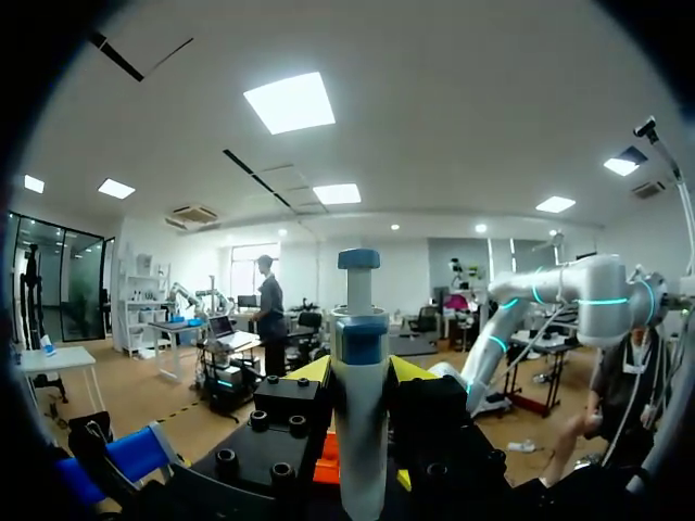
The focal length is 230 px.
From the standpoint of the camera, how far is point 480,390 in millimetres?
480

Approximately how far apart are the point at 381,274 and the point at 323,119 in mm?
4075

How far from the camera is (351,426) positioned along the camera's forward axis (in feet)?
0.284

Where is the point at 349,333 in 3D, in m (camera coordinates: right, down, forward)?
(-0.004, 0.025, 0.091)

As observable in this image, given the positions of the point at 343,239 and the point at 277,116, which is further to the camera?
the point at 343,239

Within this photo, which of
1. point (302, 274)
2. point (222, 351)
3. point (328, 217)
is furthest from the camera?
point (302, 274)

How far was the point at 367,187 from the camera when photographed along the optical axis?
3.035m

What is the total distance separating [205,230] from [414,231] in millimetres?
4466

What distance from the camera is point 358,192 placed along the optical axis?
3.194 m

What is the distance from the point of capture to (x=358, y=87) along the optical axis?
1.280 meters

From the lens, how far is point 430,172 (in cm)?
254.9

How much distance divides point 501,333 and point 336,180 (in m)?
2.732

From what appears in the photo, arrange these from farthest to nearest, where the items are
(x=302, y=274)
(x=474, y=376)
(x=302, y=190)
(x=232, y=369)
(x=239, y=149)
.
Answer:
(x=302, y=274)
(x=302, y=190)
(x=232, y=369)
(x=239, y=149)
(x=474, y=376)

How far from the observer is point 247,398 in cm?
213.2

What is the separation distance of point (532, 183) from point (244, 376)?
4.571 m

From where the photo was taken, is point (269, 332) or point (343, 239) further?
point (343, 239)

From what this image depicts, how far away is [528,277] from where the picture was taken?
20.17 inches

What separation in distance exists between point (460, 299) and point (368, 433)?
217.90 inches

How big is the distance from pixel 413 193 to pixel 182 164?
3122 mm

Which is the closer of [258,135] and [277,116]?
[277,116]

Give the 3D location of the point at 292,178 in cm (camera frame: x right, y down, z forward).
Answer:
(-84.0, -118.2, 265.8)

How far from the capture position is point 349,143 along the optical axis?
2.030 metres

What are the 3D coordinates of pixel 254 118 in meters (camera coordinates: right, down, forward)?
(-0.878, -1.288, 1.474)
